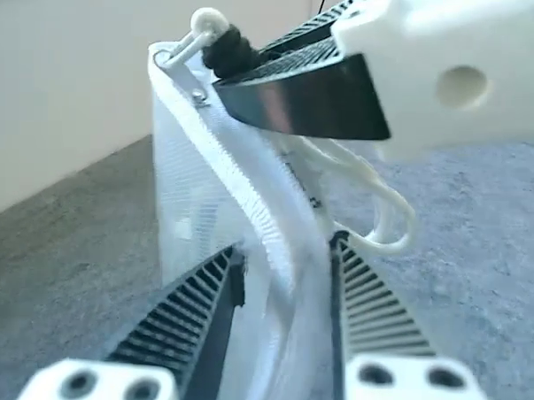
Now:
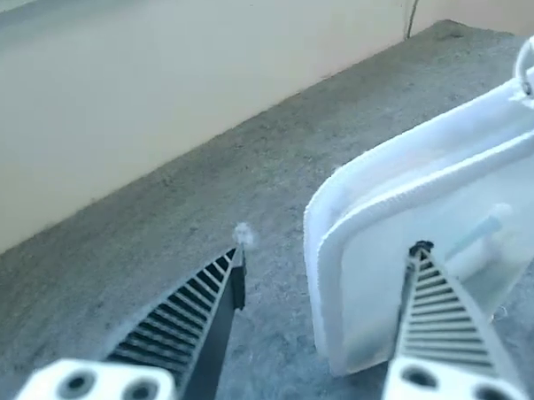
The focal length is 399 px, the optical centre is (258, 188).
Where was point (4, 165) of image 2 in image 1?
out of view
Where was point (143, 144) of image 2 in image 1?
[46, 159]
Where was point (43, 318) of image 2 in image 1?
out of view
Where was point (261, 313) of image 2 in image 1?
hidden
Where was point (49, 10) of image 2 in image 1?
out of view
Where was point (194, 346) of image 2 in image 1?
on the gripper
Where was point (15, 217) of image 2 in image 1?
out of view
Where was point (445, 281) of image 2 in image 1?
on the gripper
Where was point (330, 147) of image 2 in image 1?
hidden
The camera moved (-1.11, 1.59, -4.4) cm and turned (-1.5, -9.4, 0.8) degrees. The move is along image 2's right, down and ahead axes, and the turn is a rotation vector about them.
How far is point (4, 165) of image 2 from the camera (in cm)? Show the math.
Match in image 1: out of view, so can't triangulate
Depth ≈ 46.9 cm
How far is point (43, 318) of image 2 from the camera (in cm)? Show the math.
Match in image 1: out of view, so can't triangulate
Depth ≈ 39.2 cm
